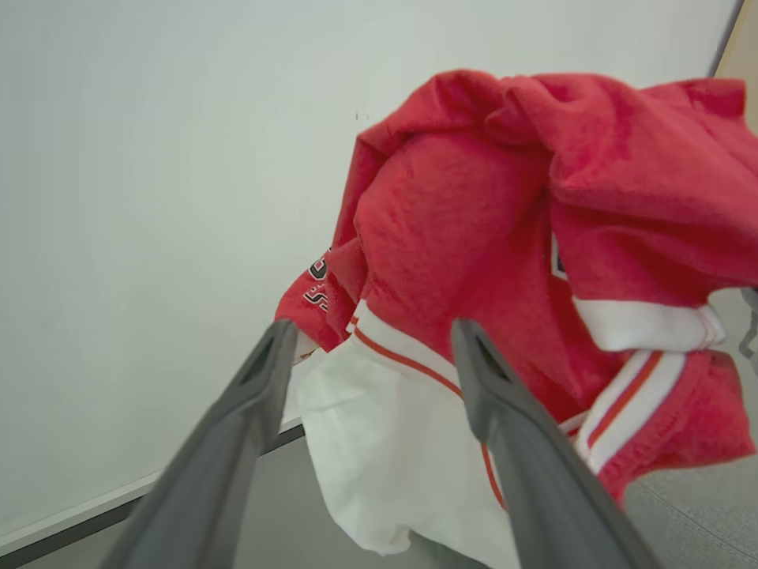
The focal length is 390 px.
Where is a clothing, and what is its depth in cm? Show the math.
Location: (474, 230)
Endpoints: (449, 72), (646, 474)
Span in pixels = sqrt((646 - 449)**2 + (474 - 72)**2) = 448 px
Real span ~ 14.2 cm
Distance = focal length * real span / span in pixels = 390 * 14.2 / 448 = 12.4 cm
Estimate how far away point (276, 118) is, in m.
0.47
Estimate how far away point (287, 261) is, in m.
0.56
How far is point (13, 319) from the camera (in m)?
0.39
